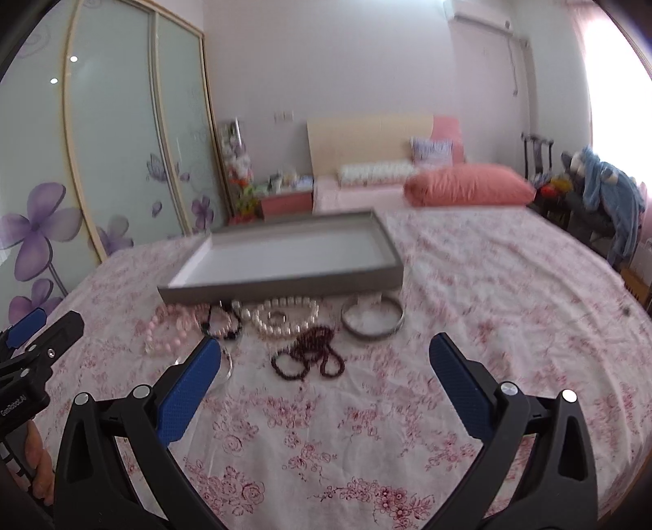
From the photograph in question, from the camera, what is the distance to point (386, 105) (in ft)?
6.235

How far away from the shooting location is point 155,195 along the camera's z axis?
1235 mm

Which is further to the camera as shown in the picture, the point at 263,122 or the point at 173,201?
the point at 263,122

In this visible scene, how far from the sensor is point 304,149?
2107mm

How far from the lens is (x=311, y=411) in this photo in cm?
16.6

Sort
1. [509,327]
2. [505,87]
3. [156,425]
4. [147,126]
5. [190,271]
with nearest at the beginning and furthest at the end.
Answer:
[156,425]
[509,327]
[190,271]
[147,126]
[505,87]

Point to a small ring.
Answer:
(278, 315)

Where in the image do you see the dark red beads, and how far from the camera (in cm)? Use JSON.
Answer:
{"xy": [308, 359], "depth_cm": 21.0}

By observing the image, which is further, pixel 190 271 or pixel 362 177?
pixel 362 177

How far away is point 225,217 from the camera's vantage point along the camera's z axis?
2.242m

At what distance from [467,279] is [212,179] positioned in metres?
2.201

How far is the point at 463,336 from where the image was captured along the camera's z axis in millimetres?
203

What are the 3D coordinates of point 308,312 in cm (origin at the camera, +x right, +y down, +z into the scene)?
(-1.9, 5.2, 27.0)

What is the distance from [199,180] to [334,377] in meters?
1.994

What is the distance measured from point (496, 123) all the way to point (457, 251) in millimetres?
2679

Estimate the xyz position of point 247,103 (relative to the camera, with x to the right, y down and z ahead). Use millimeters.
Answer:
(-715, -1461, 1868)

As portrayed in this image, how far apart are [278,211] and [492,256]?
6.197 feet

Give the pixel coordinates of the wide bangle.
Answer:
(372, 320)

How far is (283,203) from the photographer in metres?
2.006

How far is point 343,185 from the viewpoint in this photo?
181.2 centimetres
